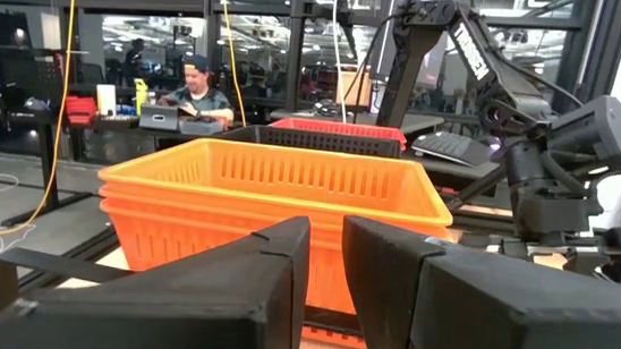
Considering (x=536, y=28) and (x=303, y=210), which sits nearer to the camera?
(x=303, y=210)

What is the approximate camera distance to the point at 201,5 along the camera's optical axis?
2603 mm

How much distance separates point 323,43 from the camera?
2.613m

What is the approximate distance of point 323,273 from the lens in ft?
0.519

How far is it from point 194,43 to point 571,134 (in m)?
2.760

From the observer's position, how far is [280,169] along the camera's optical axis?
0.869 feet

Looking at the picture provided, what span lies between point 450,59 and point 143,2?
223.0 centimetres

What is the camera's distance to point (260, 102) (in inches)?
112.25

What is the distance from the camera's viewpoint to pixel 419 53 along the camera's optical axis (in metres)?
0.653

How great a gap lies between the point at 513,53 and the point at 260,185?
112.50 inches

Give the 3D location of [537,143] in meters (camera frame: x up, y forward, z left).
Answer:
(0.037, 0.447, -0.270)

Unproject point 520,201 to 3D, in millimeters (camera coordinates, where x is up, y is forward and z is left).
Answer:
(-31, 433, -242)

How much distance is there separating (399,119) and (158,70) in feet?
8.466

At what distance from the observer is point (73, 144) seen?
2826mm

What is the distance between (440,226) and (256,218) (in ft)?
0.243

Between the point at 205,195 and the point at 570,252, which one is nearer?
the point at 205,195

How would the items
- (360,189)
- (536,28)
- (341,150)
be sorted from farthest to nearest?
(536,28)
(341,150)
(360,189)

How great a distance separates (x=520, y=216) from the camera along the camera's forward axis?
1.417 feet

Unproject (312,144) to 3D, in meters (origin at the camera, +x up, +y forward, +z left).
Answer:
(0.033, 0.398, -0.001)

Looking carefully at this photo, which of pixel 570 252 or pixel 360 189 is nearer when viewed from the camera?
pixel 360 189

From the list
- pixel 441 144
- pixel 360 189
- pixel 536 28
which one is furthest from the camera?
pixel 536 28

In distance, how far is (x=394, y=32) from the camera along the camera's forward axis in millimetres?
653

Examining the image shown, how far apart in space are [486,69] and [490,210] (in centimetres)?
55.9
